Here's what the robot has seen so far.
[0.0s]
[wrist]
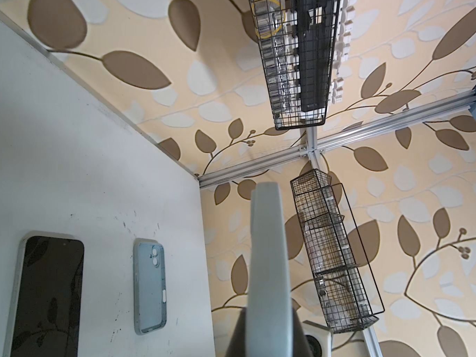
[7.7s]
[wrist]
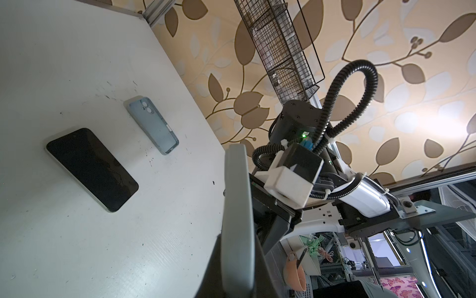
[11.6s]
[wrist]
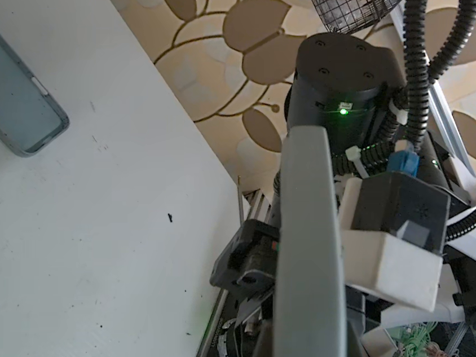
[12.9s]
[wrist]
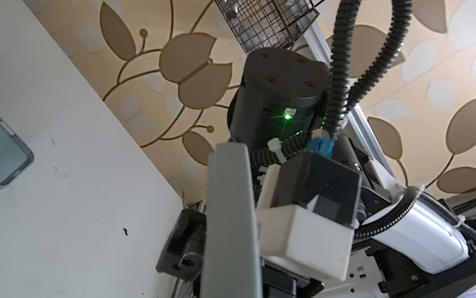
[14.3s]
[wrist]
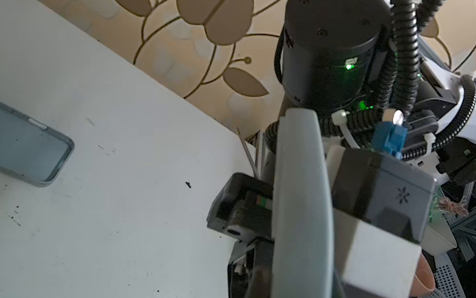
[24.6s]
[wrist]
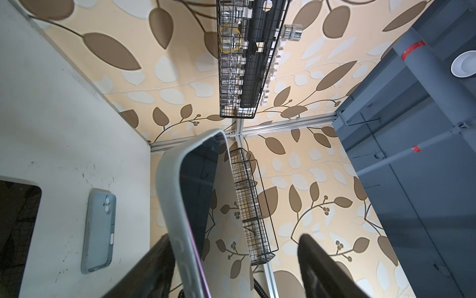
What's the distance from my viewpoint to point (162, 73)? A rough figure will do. I'd say 48 cm.
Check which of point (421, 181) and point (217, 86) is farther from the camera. Farther: point (421, 181)
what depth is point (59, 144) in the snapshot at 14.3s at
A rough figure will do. About 50 cm.
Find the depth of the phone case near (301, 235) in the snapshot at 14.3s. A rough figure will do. Looks like 7 cm.
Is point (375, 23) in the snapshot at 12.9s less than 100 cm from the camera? yep
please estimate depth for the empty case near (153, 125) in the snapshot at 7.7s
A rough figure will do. 45 cm or so.
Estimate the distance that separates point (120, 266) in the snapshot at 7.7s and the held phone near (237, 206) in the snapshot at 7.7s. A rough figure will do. 34 cm
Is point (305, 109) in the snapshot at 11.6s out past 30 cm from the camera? nope
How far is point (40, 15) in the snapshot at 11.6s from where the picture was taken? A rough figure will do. Looks like 52 cm.
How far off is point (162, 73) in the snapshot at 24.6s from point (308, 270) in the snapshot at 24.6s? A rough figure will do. ~53 cm
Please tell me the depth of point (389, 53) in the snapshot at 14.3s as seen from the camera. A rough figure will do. Its depth is about 19 cm.
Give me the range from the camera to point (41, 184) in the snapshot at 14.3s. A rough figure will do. Looks like 46 cm.
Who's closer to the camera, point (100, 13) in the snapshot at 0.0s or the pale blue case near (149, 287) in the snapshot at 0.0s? That's point (100, 13) in the snapshot at 0.0s.
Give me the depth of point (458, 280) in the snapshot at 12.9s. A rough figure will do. The depth is 40 cm.
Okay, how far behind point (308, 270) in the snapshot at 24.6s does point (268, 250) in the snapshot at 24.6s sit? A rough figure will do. Depth difference is 54 cm.
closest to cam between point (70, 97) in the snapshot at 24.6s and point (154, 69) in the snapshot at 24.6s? It's point (70, 97) in the snapshot at 24.6s.
